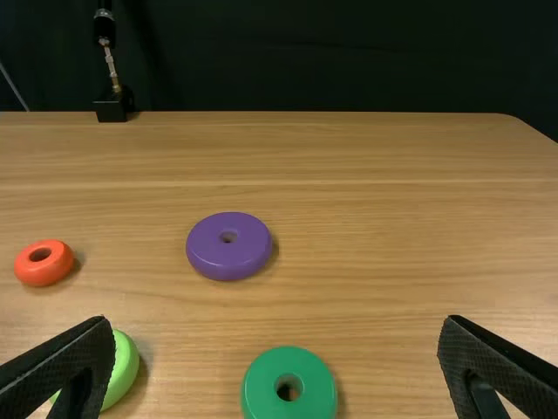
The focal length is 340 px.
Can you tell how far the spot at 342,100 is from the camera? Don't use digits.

Sixty-seven centimetres

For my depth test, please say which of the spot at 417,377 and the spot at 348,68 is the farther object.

The spot at 348,68

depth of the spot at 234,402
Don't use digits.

Twenty-one centimetres

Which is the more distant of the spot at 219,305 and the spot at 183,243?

The spot at 183,243

